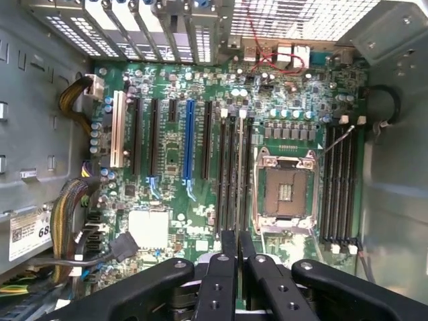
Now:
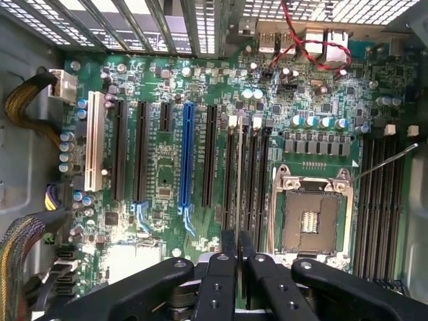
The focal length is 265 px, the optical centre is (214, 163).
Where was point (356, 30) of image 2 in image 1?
[316, 44]
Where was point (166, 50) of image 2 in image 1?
[173, 59]
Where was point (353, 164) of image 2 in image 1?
[319, 147]
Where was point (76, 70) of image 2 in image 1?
[103, 74]
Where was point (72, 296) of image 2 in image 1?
[99, 251]
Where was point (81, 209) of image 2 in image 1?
[106, 182]
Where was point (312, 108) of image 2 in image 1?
[286, 103]
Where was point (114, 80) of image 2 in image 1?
[132, 83]
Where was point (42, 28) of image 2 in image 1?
[82, 43]
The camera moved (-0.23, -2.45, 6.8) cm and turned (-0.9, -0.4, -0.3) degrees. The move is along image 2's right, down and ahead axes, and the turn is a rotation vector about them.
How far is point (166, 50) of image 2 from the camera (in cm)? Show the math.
In image 1: (173, 59)
Lens distortion: small
Without the rotation = (173, 59) rotated by (0.9, 0.4, 0.3) degrees = (175, 54)
Shift in x = 175 − 166 = 9 px, too small to triangulate
Depth by eye ≈ 23.6 cm
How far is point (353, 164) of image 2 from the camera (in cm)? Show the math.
In image 1: (319, 147)
Lens distortion: small
Without the rotation = (319, 147) rotated by (0.9, 0.4, 0.3) degrees = (321, 143)
Shift in x = 321 − 353 = -32 px
Pixels from centre = 321 − 214 = 107 px
Depth = (focal length × move right − pixels from centre × move ahead) ÷ shift = (265 × (-0.23) − 107 × 6.8) ÷ (-32) = (-60.95 − 727.6) ÷ (-32) = -788.55 ÷ (-32) = 24.6 cm
